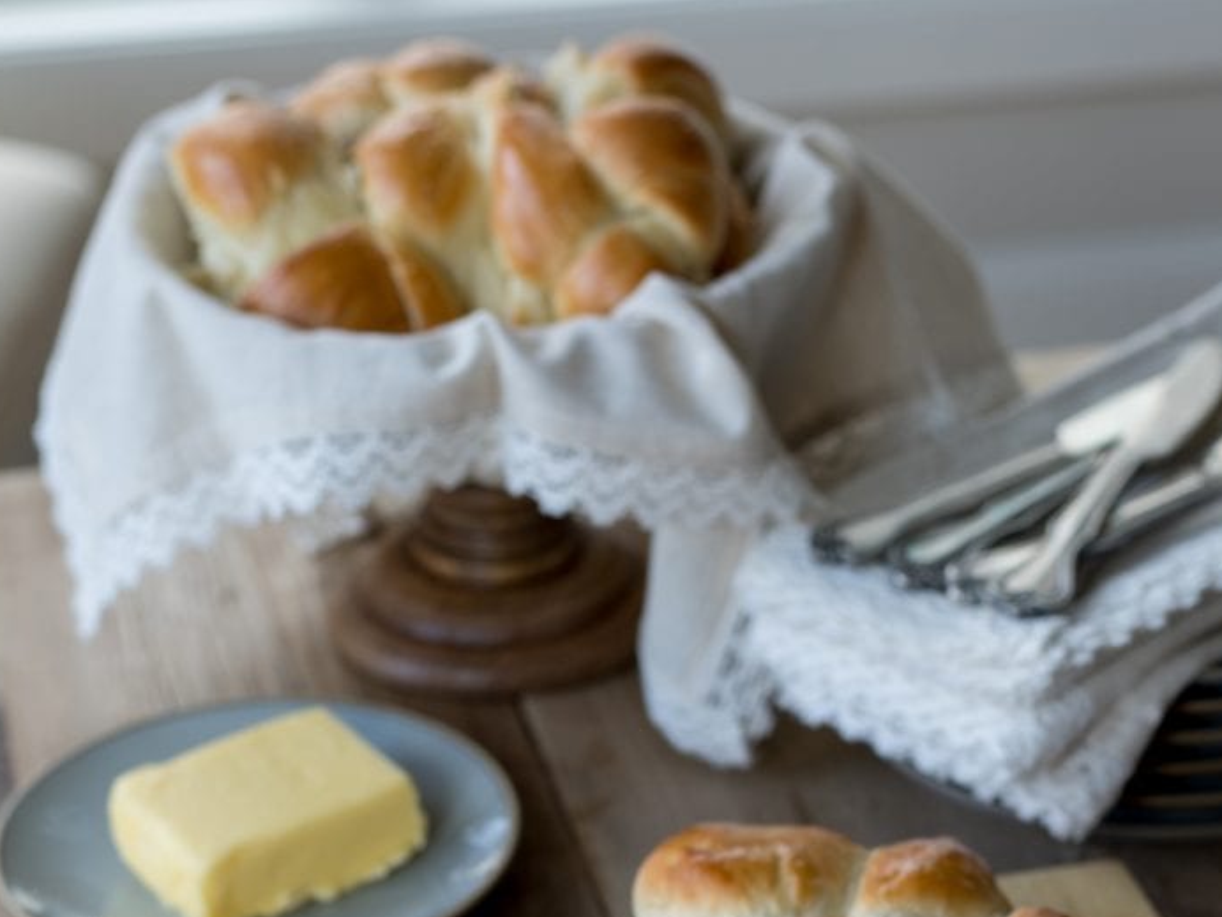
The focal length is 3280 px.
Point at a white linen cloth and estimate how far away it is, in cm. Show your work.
Pixel: (500, 391)
Endpoints: (37, 435), (993, 333)
Span in the image = sqrt((993 - 37)^2 + (435 - 333)^2) = 961 px
True span ≈ 32.5 cm
Distance = focal length * true span / span in the image = 3280 * 32.5 / 961 = 110.9 cm
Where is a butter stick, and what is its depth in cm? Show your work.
Pixel: (264, 820)
Endpoints: (115, 845), (415, 794)
Span in the image = sqrt((415 - 115)^2 + (845 - 794)^2) = 304 px
True span ≈ 9.7 cm
Distance = focal length * true span / span in the image = 3280 * 9.7 / 304 = 104.7 cm
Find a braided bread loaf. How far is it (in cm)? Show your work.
Pixel: (463, 189)
Endpoints: (186, 212), (728, 163)
Span in the image = sqrt((728 - 186)^2 + (212 - 163)^2) = 544 px
True span ≈ 18.6 cm
Distance = focal length * true span / span in the image = 3280 * 18.6 / 544 = 112.1 cm
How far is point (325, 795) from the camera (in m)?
1.049
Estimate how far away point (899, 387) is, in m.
1.210
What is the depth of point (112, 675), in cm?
120.6
